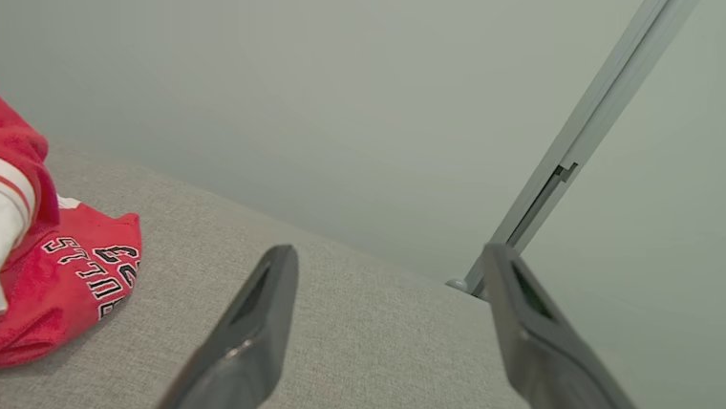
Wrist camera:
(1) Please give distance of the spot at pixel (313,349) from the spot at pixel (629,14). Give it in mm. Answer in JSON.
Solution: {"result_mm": 615}
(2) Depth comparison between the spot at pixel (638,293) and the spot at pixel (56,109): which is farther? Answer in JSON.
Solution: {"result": "spot at pixel (638,293)"}
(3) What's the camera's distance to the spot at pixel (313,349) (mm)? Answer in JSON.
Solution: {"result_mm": 317}
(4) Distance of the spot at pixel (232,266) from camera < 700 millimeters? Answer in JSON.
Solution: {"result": true}
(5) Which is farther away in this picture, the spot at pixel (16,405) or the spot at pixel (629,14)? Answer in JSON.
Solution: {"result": "spot at pixel (629,14)"}
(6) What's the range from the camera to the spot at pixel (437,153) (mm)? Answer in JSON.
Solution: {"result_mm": 709}
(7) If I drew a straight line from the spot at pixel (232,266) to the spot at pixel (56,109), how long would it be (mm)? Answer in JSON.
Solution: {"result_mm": 508}
